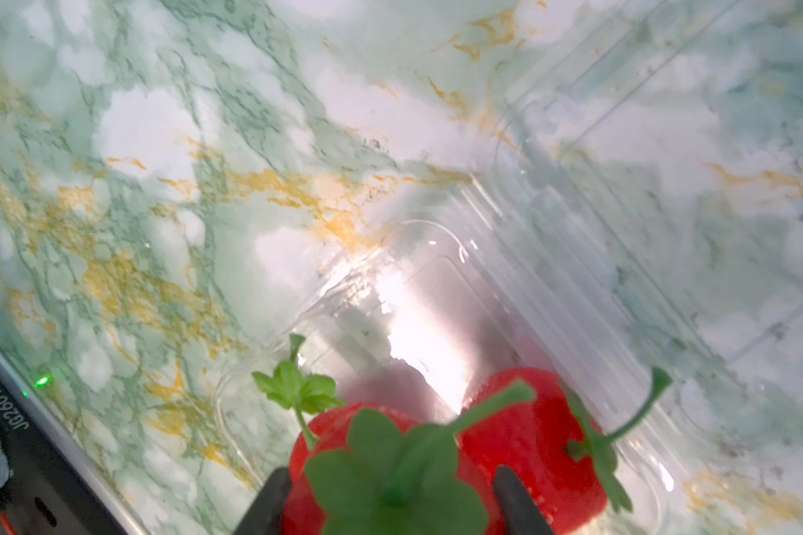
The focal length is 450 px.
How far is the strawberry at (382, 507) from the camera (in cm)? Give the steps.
Physical span ≈ 3.4 cm
Edge pixels: (291, 490), (504, 531)
Span in the image = √((504 − 291)² + (531 − 490)²) = 217 px
Depth = focal length × physical span ÷ span in the image = 450 × 3.4 ÷ 217 = 7.1 cm
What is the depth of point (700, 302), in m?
0.125
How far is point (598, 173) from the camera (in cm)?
12.8
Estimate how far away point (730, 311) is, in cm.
12.3
